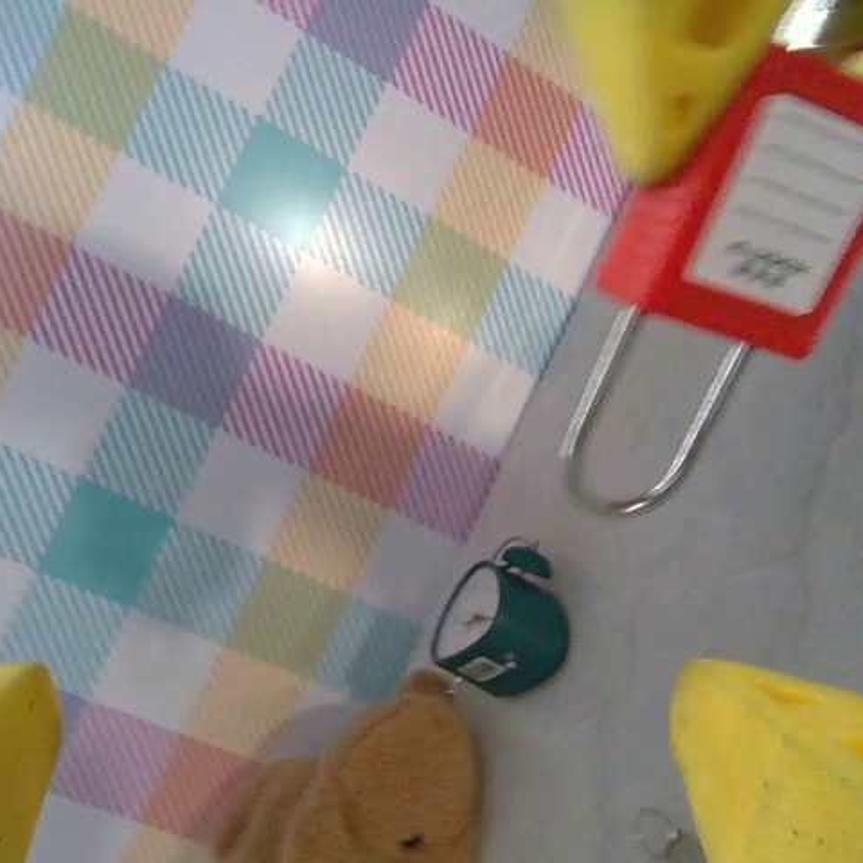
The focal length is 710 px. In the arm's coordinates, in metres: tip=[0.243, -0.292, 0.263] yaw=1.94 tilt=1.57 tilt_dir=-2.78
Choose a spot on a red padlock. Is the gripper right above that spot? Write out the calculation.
Red padlock: pixel (739, 250)
Going straight down, the gripper lands: right of the picture
Gap right in the picture ≈ 0.076 m (measured in the arm's xy plane; from this camera angle, the point appears left of the landing spot)
Gap up in the picture ≈ 0.051 m
Picture right, in the arm's axes = (cos(yaw), sin(yaw)) = (cos(1.94), sin(1.94)) = (-0.361, 0.933)
Picture up, in the arm's axes = (-sin(yaw), cos(yaw)) = (-0.933, -0.361)
Move = gap right × picture right + gap up × picture up = 0.076 × (-0.361, 0.933) + 0.051 × (-0.933, -0.361) = (-0.075, 0.052) m
Goal = tip + move = (0.243, -0.292) + (-0.075, 0.052) = (0.168, -0.240) m
Length of the move = √((-0.075)² + 0.052²) = 0.091 m
Lined up (within 0.02 m)? 0.091 ≥ 0.02, so no
